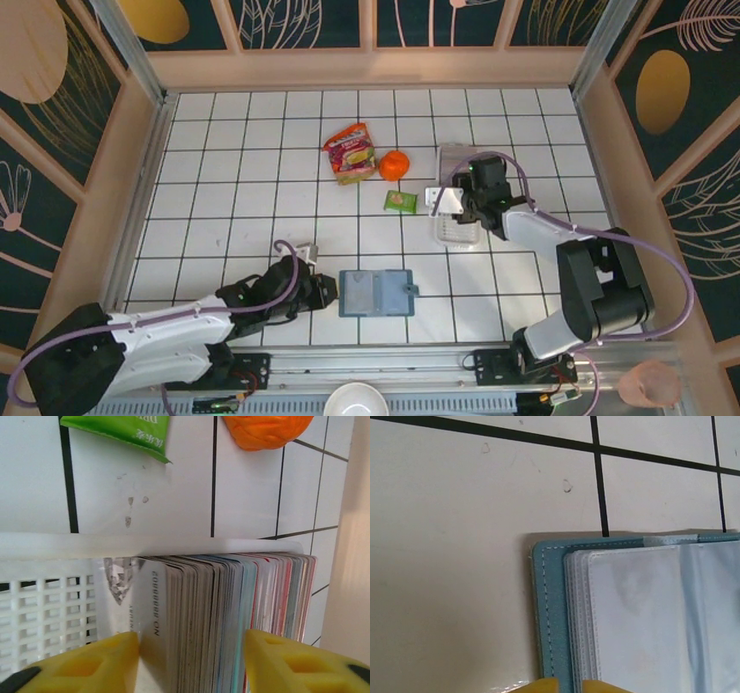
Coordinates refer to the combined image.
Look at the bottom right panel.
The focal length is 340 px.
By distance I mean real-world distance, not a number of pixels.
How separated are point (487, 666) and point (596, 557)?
0.054 metres

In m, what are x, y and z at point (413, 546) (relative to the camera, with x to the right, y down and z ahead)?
(-0.042, -0.002, 0.101)

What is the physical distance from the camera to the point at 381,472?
0.321 feet

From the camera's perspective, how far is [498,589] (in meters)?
0.115

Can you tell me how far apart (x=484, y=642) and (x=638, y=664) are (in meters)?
0.062

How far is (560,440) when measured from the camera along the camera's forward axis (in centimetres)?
13.6

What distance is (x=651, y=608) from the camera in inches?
5.52

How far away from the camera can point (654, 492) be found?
16.7 centimetres

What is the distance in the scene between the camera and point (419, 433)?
0.105m

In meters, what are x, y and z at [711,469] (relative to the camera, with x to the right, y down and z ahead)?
(0.093, -0.050, 0.200)

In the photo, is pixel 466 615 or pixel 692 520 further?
pixel 692 520

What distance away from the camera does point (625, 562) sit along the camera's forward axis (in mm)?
133

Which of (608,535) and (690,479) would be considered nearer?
(608,535)

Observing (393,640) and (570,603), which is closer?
(393,640)

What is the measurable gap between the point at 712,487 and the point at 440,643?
174 mm

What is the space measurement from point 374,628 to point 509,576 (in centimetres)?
4.4

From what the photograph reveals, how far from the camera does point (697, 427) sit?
19.5 cm
